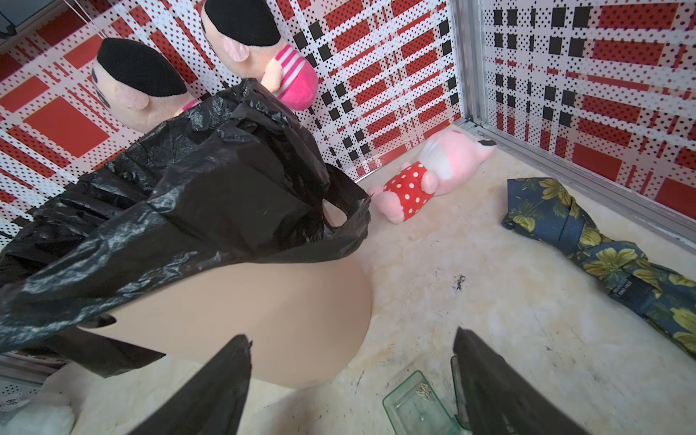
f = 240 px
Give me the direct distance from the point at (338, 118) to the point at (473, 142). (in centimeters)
27.3cm

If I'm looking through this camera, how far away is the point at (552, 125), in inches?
16.6in

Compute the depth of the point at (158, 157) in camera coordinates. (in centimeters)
29.1cm

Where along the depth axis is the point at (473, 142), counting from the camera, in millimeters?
381mm

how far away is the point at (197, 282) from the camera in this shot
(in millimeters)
154mm

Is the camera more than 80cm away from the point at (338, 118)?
no

